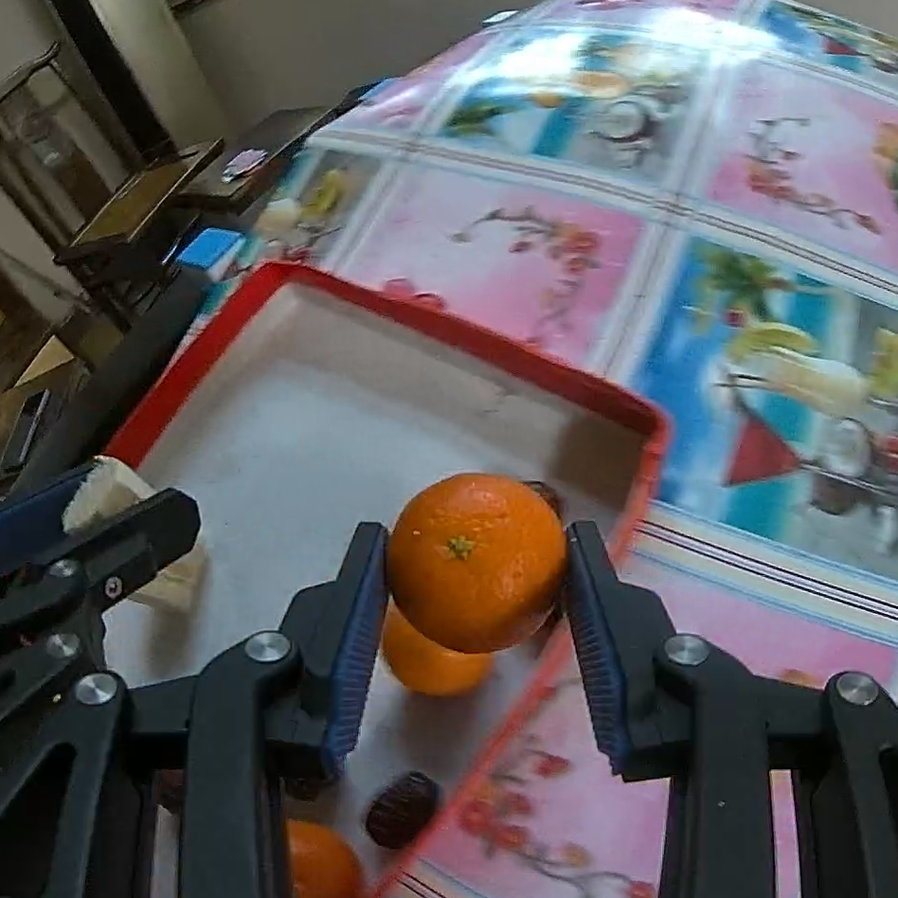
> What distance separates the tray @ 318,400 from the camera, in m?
0.240 meters
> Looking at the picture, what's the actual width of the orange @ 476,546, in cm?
3.2 centimeters
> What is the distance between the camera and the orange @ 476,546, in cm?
9.9 centimeters
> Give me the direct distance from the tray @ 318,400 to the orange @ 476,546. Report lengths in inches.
6.2 inches
